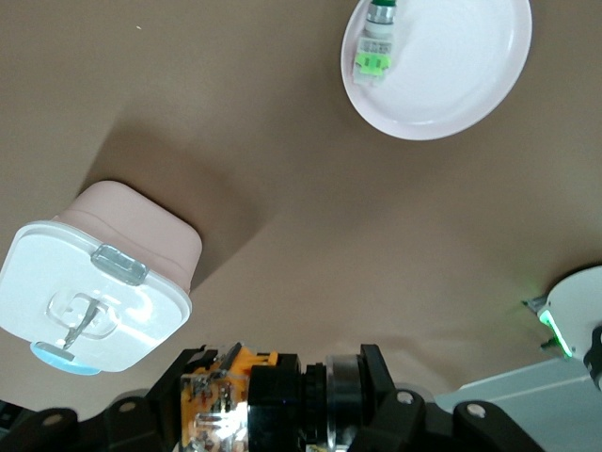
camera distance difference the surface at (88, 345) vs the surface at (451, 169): 5in
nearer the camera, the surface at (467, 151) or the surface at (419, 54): the surface at (419, 54)
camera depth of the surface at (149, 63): 17in
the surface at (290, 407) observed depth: 5in
